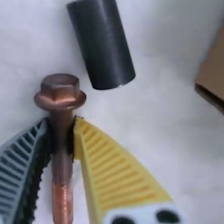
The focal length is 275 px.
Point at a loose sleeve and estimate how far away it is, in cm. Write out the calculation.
Pixel: (102, 39)
Endpoints: (80, 48), (125, 34)
Apparent size = √((125 − 80)² + (48 − 34)²) = 47 px
True size ≈ 2.0 cm
Depth = focal length × true size ÷ apparent size = 275 × 2.0 ÷ 47 = 11.7 cm
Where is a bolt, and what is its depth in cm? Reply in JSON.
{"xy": [60, 96], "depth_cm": 11.3}
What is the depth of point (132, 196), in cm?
8.4
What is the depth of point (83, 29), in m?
0.112
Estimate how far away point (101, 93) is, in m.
0.137
